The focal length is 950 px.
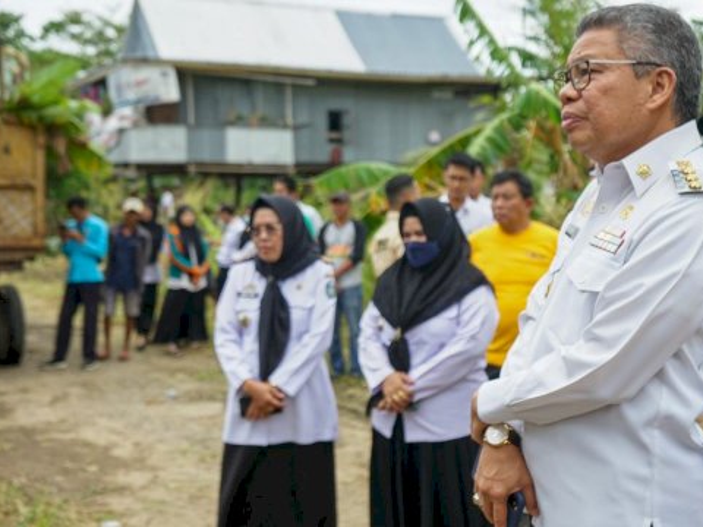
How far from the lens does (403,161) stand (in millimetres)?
12484

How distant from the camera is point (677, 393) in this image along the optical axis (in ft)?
6.43

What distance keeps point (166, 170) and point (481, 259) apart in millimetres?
21658

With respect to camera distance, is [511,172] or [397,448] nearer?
[397,448]

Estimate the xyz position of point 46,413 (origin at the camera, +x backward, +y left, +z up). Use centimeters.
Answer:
(-790, 250, -123)

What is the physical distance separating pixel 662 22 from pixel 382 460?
246cm

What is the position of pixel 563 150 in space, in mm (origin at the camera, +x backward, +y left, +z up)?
(-8602, -1921, 1031)

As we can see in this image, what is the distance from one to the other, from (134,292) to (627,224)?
9.17 metres

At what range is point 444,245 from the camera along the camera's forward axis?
4148 millimetres

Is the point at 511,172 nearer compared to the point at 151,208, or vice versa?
the point at 511,172

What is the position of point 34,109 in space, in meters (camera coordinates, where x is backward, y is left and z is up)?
(-9.09, 2.98, 1.45)

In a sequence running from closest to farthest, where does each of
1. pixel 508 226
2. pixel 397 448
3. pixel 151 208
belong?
pixel 397 448
pixel 508 226
pixel 151 208

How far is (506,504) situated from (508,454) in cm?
11

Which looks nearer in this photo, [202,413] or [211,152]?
[202,413]

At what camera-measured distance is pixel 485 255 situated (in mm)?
4838

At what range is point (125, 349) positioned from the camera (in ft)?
34.9

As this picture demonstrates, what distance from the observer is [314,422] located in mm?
4286

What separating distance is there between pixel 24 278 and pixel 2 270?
10964 millimetres

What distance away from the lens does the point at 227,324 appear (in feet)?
14.4

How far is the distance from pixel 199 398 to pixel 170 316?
296cm

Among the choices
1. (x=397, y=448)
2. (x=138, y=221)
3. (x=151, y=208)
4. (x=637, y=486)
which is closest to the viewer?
(x=637, y=486)

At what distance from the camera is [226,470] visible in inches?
166

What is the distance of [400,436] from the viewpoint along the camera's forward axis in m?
3.99
